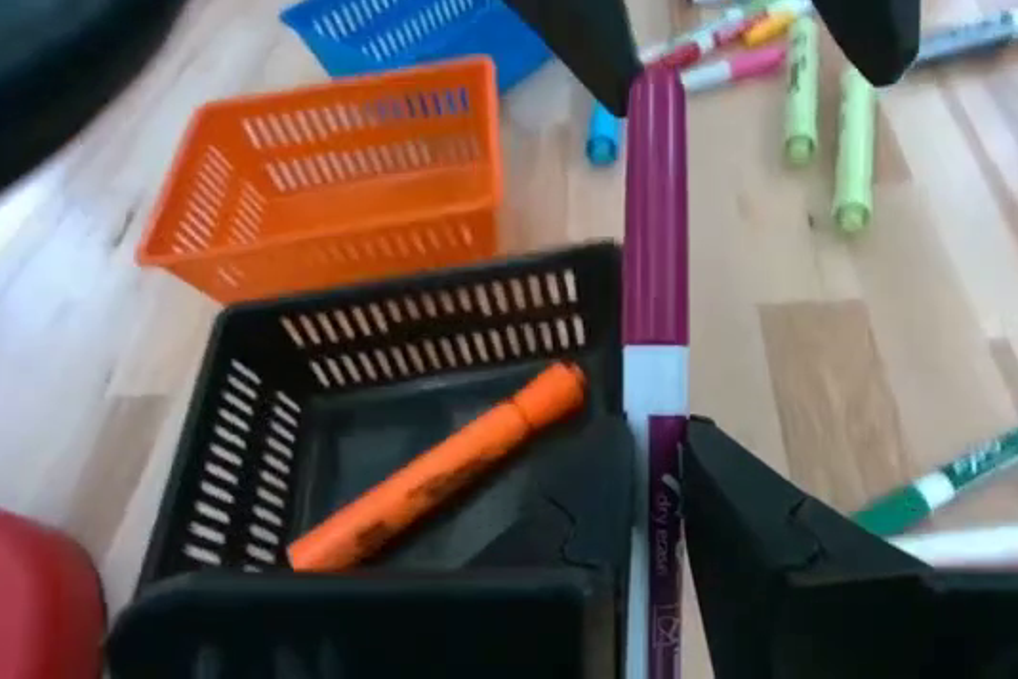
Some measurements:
Estimate the camera's range to the purple cap at (656, 182).
=> 9.9 cm.
Okay, the orange marker at (355, 533) versus the pink cap at (753, 61): which one's closer to the camera?
=> The orange marker.
What distance is the blue marker at (605, 145) from the camera at?
=> 33.2 cm.
